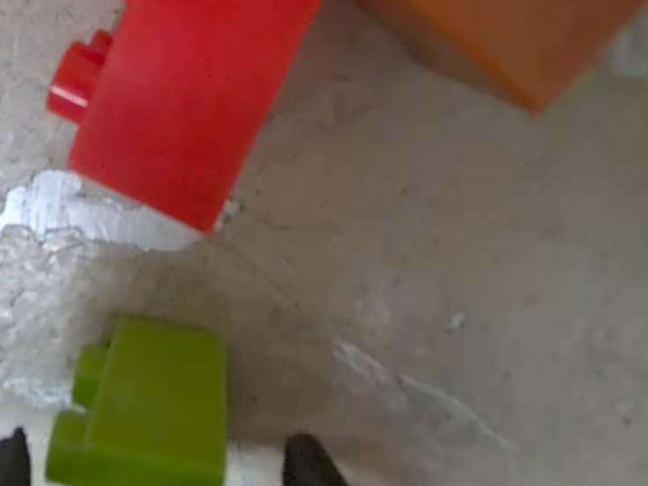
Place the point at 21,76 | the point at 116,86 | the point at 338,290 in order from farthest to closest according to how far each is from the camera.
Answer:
the point at 338,290 → the point at 21,76 → the point at 116,86

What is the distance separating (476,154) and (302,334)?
0.041 metres

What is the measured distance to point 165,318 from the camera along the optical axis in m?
0.109

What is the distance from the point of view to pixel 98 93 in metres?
0.062

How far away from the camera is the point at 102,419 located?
82 mm

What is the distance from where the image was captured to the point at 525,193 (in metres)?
0.111

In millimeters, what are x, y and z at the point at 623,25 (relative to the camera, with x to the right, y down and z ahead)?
(30, -22, 70)

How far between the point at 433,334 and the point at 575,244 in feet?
0.087

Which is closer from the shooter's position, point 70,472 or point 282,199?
point 70,472

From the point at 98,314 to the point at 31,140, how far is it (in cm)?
3.2

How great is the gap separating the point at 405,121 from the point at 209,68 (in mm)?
46

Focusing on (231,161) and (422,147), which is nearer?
(231,161)

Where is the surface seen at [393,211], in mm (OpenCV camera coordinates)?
(10, -6, 108)

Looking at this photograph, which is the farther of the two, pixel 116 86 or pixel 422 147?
pixel 422 147

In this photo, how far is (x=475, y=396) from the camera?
0.406 ft

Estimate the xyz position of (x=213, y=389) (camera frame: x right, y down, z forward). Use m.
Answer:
(-0.018, 0.021, 0.096)

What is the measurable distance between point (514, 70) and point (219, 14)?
0.032 metres

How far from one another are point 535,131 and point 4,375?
0.101 m

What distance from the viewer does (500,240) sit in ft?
0.371

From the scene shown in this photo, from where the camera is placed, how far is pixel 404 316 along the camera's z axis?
4.56 inches

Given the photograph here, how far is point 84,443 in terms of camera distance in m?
0.077

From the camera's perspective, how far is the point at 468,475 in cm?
13.0

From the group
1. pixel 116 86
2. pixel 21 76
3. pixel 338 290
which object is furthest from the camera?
pixel 338 290
